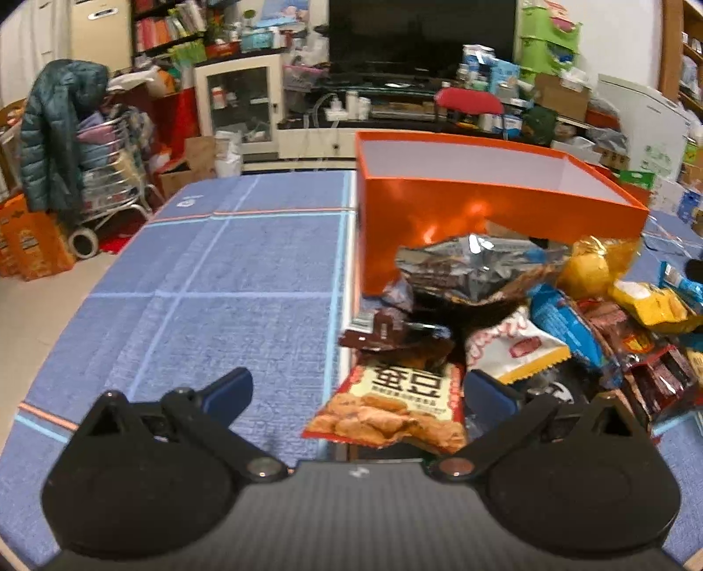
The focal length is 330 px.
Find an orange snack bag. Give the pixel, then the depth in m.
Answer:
(395, 406), 0.159 m

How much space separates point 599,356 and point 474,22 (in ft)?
5.969

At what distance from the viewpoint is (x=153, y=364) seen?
20.7 cm

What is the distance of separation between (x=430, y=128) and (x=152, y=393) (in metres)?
1.538

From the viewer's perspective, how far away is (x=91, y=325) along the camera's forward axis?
23.5cm

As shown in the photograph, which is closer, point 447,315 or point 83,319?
point 447,315

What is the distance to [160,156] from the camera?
126.2 cm

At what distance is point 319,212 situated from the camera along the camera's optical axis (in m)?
0.386

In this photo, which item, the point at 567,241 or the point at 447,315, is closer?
the point at 447,315

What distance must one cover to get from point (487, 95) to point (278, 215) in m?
1.203

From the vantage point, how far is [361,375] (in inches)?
7.03

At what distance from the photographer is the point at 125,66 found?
1.255 m

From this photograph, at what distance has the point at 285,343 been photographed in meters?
0.230

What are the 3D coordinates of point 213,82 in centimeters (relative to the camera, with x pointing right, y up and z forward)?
(-76.6, 109.2, 131.0)

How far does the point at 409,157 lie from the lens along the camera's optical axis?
35.6 centimetres

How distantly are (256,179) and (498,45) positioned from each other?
63.66 inches

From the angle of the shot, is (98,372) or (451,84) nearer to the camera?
(98,372)

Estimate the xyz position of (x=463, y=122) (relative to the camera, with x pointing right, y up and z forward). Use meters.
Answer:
(0.506, 0.854, 1.423)
